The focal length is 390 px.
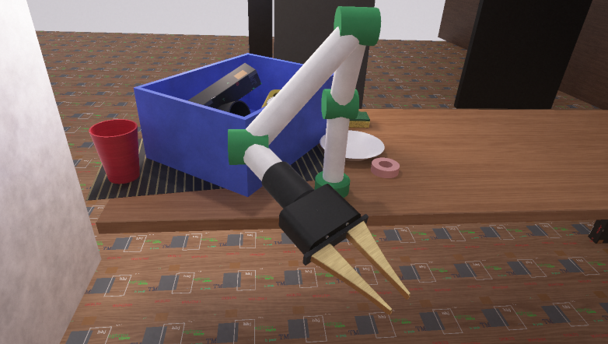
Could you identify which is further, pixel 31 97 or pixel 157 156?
pixel 31 97

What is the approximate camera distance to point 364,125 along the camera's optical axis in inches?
44.56

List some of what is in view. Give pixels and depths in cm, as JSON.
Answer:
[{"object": "box", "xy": [229, 87], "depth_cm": 85.5}, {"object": "cup", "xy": [117, 149], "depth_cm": 77.6}]

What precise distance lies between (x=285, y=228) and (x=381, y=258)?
0.13m

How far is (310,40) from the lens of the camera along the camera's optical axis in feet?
6.94

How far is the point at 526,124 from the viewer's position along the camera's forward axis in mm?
1217

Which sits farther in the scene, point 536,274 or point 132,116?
point 132,116

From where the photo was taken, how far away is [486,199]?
2.734ft

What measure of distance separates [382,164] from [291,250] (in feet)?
2.51

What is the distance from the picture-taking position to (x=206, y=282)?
4.623 feet

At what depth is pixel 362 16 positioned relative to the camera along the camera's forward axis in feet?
1.90

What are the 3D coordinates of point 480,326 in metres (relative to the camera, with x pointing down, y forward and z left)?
(0.511, 1.292, -0.586)

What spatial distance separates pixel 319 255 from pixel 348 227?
0.188ft

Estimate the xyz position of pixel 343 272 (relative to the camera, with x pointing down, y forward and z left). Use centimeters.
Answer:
(11.9, 46.6, -4.7)

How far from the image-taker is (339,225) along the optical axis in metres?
0.49

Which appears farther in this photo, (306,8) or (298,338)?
(306,8)

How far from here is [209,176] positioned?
32.91 inches

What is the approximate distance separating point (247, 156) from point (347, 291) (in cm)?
96.5
